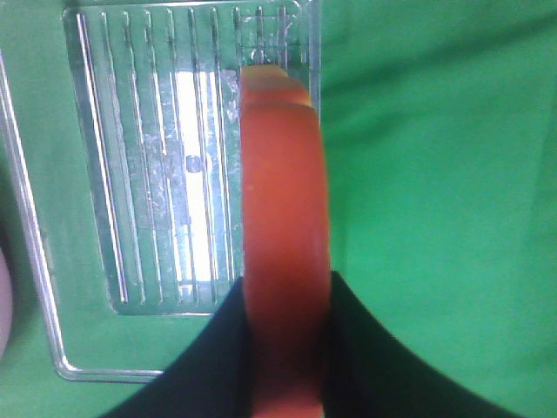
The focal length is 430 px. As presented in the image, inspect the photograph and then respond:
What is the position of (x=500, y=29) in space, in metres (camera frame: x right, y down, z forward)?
(0.105, -0.078, 0.208)

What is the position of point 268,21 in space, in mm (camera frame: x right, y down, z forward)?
(-5, -84, 215)

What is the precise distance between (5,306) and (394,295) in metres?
0.222

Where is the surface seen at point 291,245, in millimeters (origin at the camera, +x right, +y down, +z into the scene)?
(3, 10, 86)

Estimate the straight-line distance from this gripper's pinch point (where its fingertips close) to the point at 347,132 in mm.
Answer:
129

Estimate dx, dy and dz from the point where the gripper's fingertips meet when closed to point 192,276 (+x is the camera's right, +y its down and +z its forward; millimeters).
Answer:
(-51, 18, 138)

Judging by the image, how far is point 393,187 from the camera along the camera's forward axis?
0.767ft

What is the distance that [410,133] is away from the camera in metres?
0.225

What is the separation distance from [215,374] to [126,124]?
7.45 inches

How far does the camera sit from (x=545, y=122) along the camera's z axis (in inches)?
8.59

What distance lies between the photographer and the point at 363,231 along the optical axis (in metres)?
0.242

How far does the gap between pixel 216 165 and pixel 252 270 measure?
0.515 ft

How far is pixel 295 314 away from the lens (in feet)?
0.289

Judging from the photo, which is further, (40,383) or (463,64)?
(40,383)

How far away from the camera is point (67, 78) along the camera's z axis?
23.0cm

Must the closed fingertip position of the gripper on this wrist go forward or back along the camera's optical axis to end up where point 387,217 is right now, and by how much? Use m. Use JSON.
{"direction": "forward", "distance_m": 0.118}

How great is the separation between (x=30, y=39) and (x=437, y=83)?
0.682 feet

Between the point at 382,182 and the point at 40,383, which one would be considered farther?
the point at 40,383

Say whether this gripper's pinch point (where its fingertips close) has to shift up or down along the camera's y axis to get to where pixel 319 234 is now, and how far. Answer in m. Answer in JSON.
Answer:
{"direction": "up", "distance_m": 0.023}

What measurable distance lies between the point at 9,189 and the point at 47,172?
0.086ft

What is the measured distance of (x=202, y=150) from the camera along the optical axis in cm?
23.6

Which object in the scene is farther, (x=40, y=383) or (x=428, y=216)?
(x=40, y=383)

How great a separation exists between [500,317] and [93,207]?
24.1cm

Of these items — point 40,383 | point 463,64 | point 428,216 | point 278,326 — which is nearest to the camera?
point 278,326

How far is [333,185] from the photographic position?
23.6 cm

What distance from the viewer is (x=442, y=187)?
232mm

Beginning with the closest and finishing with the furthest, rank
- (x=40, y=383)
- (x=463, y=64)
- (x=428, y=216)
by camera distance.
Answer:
(x=463, y=64) < (x=428, y=216) < (x=40, y=383)
